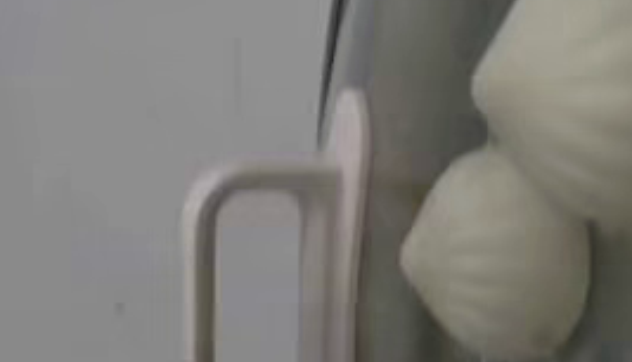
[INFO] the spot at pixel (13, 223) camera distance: 0.51 metres.
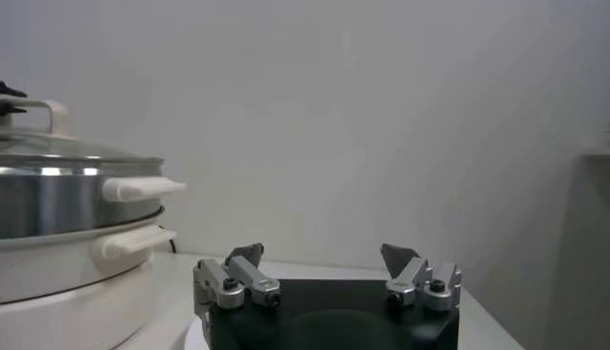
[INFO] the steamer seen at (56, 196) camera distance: 0.28 metres.
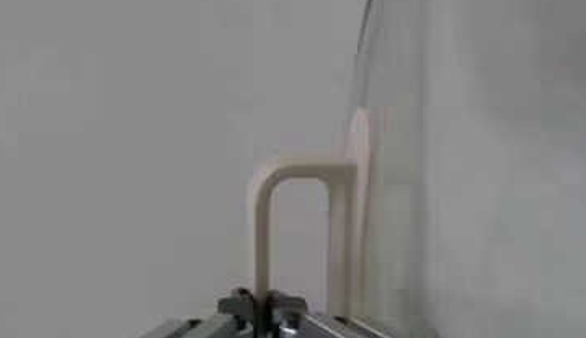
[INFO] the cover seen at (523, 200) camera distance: 0.35 metres.
